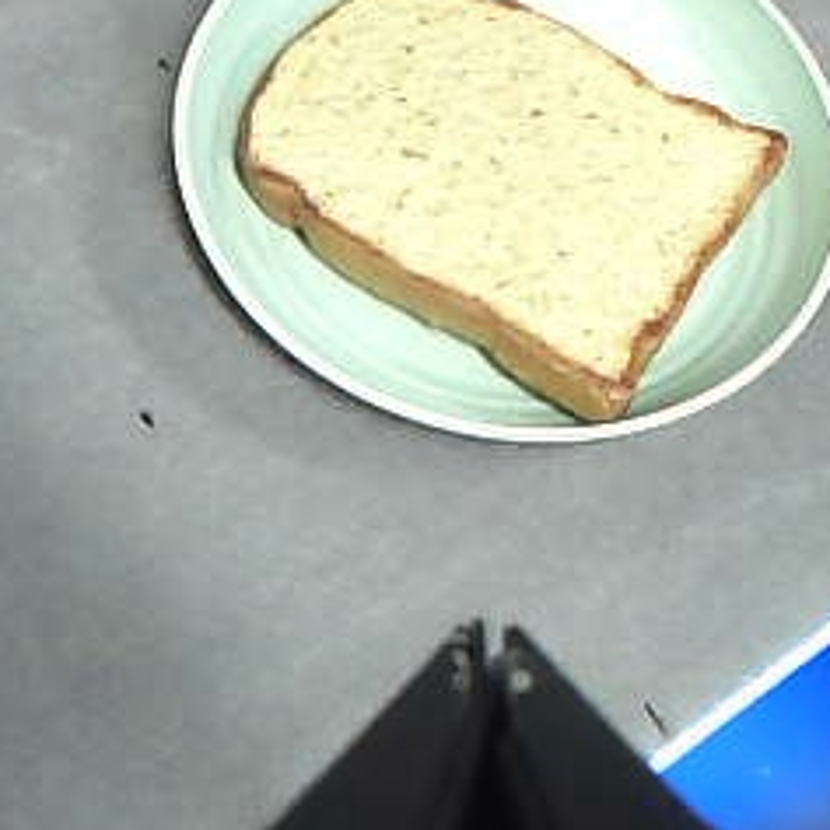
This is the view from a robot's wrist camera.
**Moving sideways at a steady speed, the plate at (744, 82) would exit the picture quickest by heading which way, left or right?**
right

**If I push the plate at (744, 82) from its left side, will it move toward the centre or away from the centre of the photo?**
away from the centre

